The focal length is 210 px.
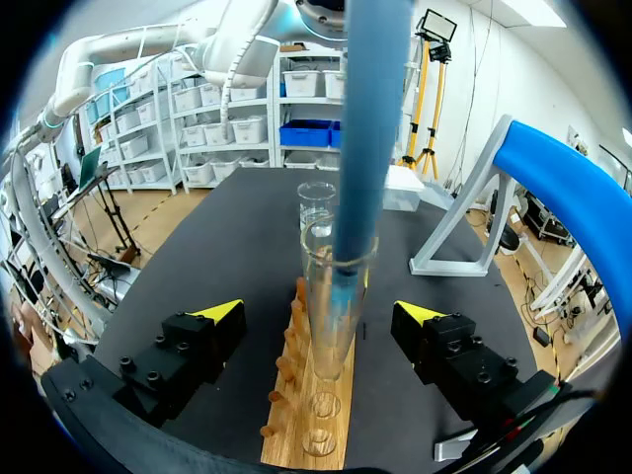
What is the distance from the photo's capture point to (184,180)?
200.6cm

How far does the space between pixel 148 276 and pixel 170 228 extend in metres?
1.697

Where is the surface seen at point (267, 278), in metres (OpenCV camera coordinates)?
(-0.079, 0.072, 0.297)

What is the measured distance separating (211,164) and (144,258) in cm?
115.6

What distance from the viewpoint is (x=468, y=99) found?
152.9 cm

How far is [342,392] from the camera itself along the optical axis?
4.39 inches

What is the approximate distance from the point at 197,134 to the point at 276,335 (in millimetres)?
2221

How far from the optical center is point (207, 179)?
1970 mm

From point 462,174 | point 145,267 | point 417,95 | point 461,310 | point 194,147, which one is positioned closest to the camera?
point 461,310

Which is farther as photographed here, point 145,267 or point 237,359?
point 145,267

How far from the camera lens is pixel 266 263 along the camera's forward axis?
12.70 inches

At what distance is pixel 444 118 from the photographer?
1751mm

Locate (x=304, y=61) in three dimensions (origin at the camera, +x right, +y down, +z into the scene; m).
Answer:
(-0.150, -1.637, 1.530)

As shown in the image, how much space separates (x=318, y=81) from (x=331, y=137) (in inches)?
20.75

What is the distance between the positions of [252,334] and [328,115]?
222.2cm

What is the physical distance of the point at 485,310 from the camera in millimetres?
237

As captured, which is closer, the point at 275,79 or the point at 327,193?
the point at 327,193

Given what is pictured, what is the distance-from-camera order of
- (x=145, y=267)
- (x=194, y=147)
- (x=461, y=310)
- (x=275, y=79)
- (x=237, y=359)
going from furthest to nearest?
(x=194, y=147) → (x=275, y=79) → (x=145, y=267) → (x=461, y=310) → (x=237, y=359)

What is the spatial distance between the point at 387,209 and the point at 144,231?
2.167 m

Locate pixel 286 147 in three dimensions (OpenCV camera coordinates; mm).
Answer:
(-287, -714, 1683)

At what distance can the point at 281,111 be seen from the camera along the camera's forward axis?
1.609 meters

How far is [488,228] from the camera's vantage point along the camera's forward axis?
3.867ft

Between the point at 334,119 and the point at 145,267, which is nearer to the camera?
the point at 145,267
